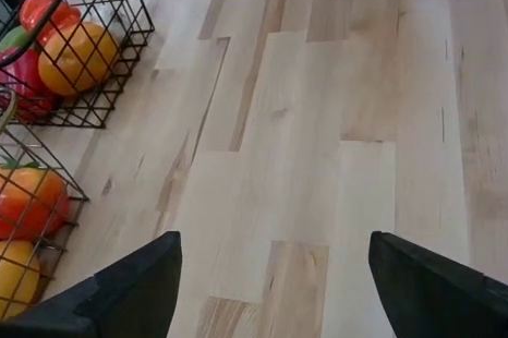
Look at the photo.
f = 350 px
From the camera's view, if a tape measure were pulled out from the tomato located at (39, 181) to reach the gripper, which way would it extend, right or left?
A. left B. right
B. right
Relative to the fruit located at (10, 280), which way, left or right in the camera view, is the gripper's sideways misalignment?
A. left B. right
B. right
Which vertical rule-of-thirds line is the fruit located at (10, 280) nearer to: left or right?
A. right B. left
B. left
